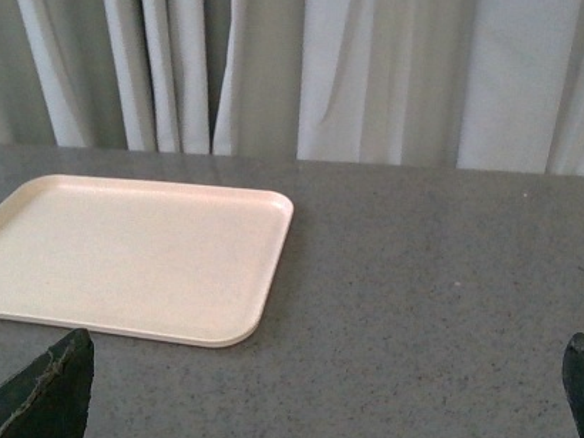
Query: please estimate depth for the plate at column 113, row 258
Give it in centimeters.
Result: 52.9 centimeters
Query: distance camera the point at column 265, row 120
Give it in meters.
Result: 0.686 meters
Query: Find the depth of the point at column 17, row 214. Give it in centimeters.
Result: 59.9 centimeters
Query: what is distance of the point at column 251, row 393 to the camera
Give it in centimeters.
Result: 39.1 centimeters
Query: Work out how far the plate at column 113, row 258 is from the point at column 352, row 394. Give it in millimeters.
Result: 264 millimeters
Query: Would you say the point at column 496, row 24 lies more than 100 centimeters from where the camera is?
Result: No
